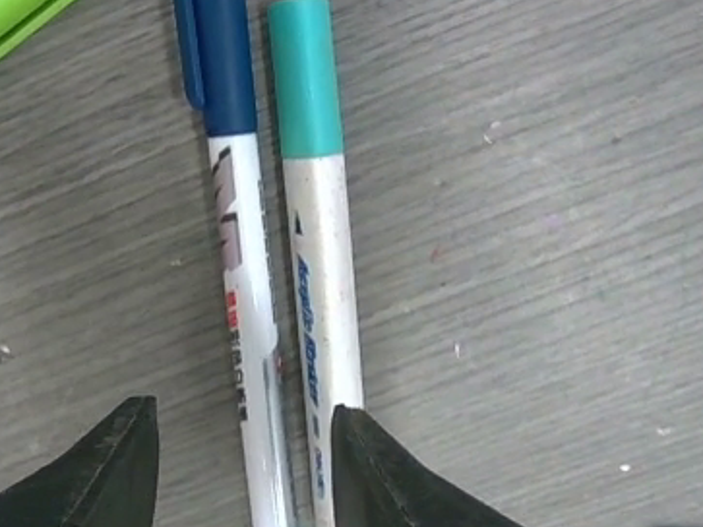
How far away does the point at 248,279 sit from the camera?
0.520ft

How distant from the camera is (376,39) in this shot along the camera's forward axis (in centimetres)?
16.1

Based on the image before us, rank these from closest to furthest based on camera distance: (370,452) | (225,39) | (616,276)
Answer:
1. (370,452)
2. (225,39)
3. (616,276)

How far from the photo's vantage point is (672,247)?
0.18 m

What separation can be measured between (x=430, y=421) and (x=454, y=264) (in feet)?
0.12

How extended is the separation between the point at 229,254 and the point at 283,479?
0.05 metres

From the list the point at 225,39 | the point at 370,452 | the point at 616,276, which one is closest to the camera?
the point at 370,452

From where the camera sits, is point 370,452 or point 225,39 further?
point 225,39

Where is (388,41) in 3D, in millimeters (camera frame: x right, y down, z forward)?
(7, -45, 162)

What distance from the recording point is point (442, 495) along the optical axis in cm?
9.6

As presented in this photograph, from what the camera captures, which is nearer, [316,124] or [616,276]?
[316,124]

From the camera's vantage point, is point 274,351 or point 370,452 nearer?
point 370,452

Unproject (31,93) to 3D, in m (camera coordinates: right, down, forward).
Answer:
(-0.067, -0.036, 0.154)

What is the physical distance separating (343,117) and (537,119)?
0.04m

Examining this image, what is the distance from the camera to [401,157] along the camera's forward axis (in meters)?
0.17

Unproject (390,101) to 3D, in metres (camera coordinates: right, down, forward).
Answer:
(0.007, -0.033, 0.164)

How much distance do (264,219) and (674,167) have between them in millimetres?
88

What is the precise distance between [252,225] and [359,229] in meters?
0.03

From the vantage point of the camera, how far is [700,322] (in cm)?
18.1

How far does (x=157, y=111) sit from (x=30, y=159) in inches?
1.16

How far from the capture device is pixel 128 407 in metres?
0.13

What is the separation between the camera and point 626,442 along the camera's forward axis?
18.5 centimetres

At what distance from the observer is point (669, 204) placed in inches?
6.88
